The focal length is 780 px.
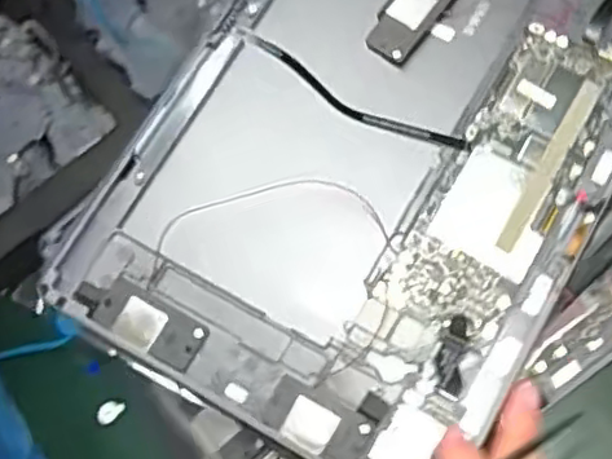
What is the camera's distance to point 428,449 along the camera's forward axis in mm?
263

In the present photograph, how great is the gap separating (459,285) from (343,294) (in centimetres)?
4.2

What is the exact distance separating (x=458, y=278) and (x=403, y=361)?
0.118 ft

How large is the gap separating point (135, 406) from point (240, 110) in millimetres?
181

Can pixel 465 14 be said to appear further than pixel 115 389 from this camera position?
No

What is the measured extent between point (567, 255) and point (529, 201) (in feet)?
0.082

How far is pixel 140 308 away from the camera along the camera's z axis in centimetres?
29.4

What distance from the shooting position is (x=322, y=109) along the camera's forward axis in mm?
305

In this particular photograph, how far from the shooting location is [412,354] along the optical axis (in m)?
0.275

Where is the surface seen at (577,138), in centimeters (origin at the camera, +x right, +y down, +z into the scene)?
(10.3, -3.4, 28.4)

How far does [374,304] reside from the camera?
28.2 cm

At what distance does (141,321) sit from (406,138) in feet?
0.390

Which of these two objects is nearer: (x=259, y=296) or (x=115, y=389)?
(x=259, y=296)

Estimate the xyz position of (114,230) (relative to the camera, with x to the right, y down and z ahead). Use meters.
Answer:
(-0.070, 0.001, 0.305)

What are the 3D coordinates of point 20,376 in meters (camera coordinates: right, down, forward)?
(-0.144, 0.076, 0.420)

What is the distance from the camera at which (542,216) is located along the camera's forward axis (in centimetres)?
27.9

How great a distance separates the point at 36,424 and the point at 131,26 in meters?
0.213

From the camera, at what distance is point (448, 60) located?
30.5cm

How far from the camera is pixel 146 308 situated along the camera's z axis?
0.962ft

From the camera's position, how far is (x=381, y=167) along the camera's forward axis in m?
0.293
